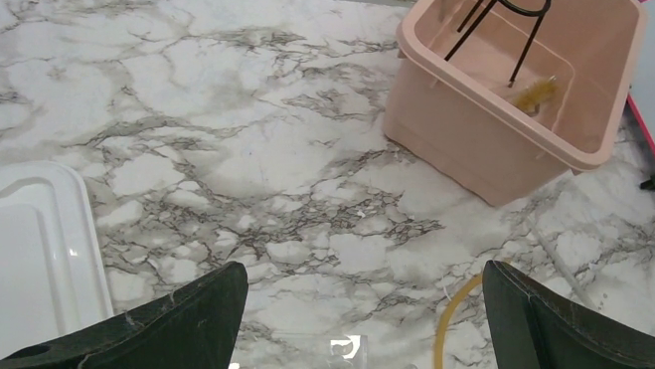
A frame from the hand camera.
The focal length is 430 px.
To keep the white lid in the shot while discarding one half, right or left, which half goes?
Right
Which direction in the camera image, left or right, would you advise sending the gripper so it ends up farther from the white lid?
Right
